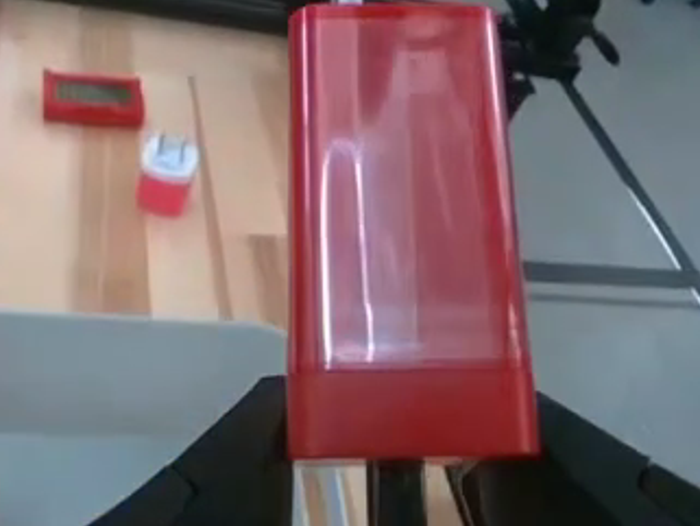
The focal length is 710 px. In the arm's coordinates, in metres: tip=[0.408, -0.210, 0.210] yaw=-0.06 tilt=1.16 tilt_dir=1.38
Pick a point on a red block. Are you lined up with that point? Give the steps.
Red block: pixel (404, 232)
Spot straight below the gripper: (393, 408)
Offset right in the picture: about -0.012 m
Offset up in the picture: about -0.003 m
Picture right, in the arm's axes = (cos(yaw), sin(yaw)) = (cos(-0.06), sin(-0.06)) = (0.998, -0.060)
Picture up, in the arm's axes = (-sin(yaw), cos(yaw)) = (0.060, 0.998)
Move = offset right * picture right + offset up * picture up = -0.012 * (0.998, -0.060) + (-0.003) * (0.060, 0.998) = (-0.012, -0.002) m
New position = tip + move = (0.408, -0.210) + (-0.012, -0.002) = (0.396, -0.212) m
Distance to move = sqrt((-0.012)^2 + (-0.002)^2) = 0.012 m
Lined up (within 0.02 m)? 0.012 < 0.02, so yes
